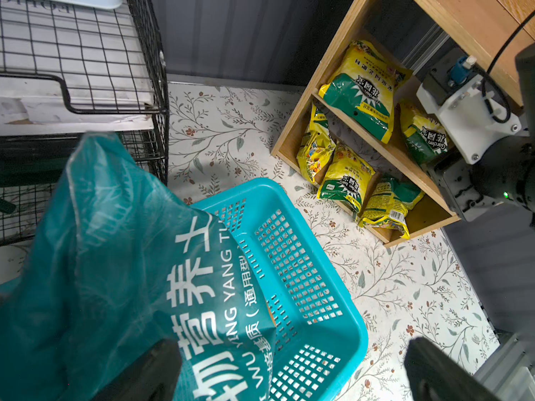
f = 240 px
Operator: How far is the turquoise basket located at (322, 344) from the end effector fingertips?
a. 22 inches
b. 3 inches
c. 11 inches
d. 6 inches
Robot: c
Operator: The teal bag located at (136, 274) left of the gripper?
a. No
b. Yes
Robot: b
